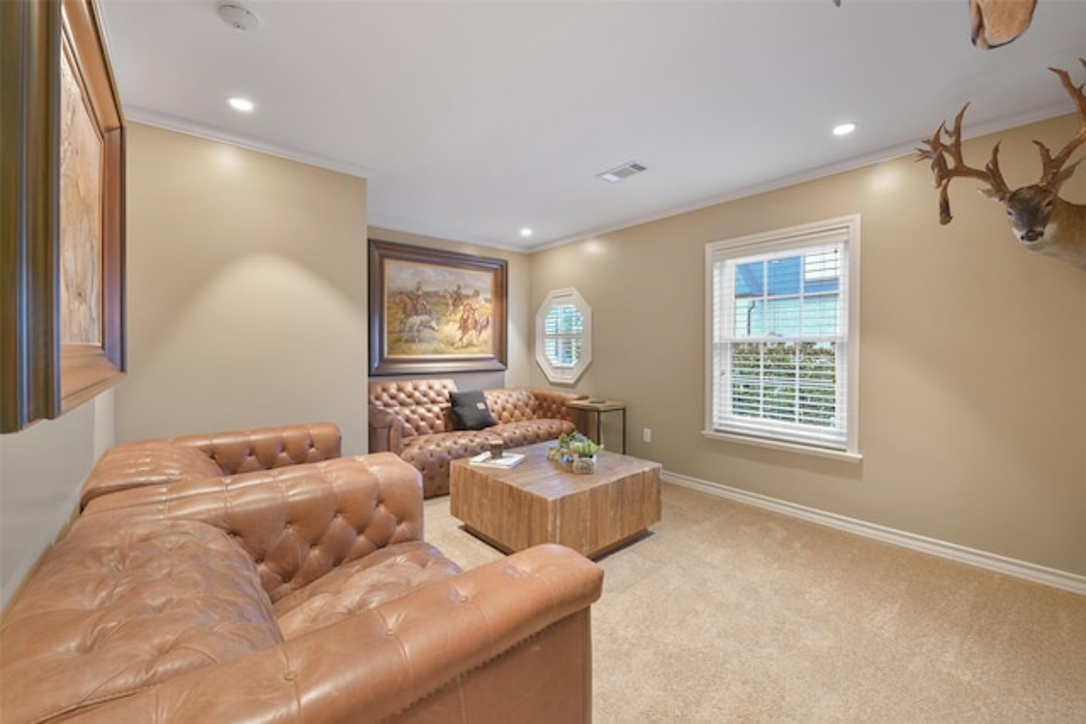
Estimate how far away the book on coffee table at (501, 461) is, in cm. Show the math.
Edge pixels: (469, 460), (523, 460)
Real span ≈ 38.0 cm
Span in the image = 523 - 469 = 54 px
Focal length ≈ 430 px
Distance = focal length * real span / span in the image = 430 * 38.0 / 54 = 302.6 cm
